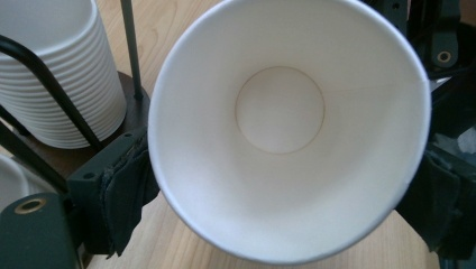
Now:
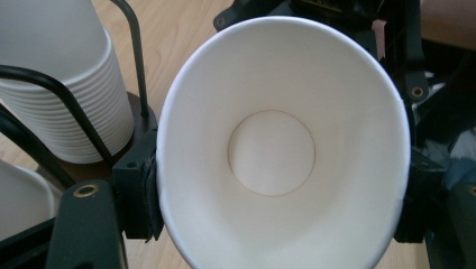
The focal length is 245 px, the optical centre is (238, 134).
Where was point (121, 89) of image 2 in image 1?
[110, 64]
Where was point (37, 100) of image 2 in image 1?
[8, 73]
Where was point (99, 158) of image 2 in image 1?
[85, 143]
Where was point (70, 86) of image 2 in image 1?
[45, 57]
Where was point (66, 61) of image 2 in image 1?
[40, 25]
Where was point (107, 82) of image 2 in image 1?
[92, 56]
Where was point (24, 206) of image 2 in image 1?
out of view
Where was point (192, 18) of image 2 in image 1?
out of view
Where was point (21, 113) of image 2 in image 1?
out of view
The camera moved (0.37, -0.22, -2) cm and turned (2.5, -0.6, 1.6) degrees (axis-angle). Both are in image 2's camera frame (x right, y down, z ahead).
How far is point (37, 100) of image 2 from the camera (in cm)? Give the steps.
Same point in image 1: (8, 73)
Lens distortion: small
Without the rotation = (8, 73) rotated by (-2.5, 0.6, -1.6) degrees = (13, 91)
Disparity in x = 13 - 37 = -24 px
Pixels from centre = 13 - 238 = -225 px
Depth = (focal length * move right - pixels from centre * move ahead) / disparity = (245 * 0.37 - (-225) * (-2)) / (-24) = (90.65 - 450) / (-24) = -359.35 / (-24) = 15.0 cm
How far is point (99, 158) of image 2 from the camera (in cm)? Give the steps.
Same point in image 1: (85, 143)
Lens distortion: small
Without the rotation = (85, 143) rotated by (-2.5, 0.6, -1.6) degrees = (89, 158)
Disparity in x = 89 - 99 = -10 px
Pixels from centre = 89 - 238 = -149 px
Depth = (focal length * move right - pixels from centre * move ahead) / disparity = (245 * 0.37 - (-149) * (-2)) / (-10) = (90.65 - 298) / (-10) = -207.35 / (-10) = 20.7 cm
